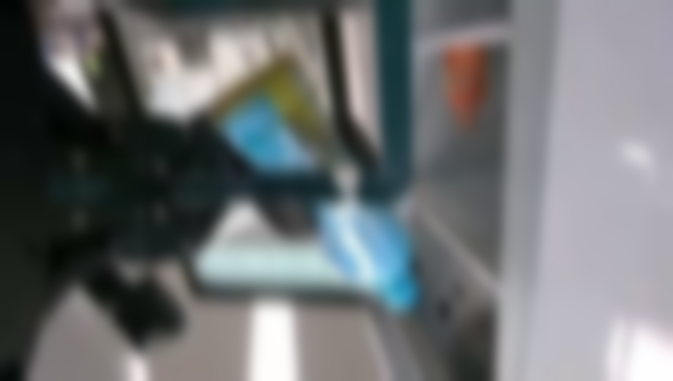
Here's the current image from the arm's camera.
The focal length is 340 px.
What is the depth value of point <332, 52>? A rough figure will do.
26 in

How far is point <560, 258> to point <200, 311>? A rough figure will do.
80 in

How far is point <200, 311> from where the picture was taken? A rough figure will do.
76 in

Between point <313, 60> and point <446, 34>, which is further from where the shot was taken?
point <313, 60>

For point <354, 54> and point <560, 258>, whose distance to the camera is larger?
point <354, 54>

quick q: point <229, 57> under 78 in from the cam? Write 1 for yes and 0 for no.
1

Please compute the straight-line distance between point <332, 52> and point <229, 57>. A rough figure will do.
11 in

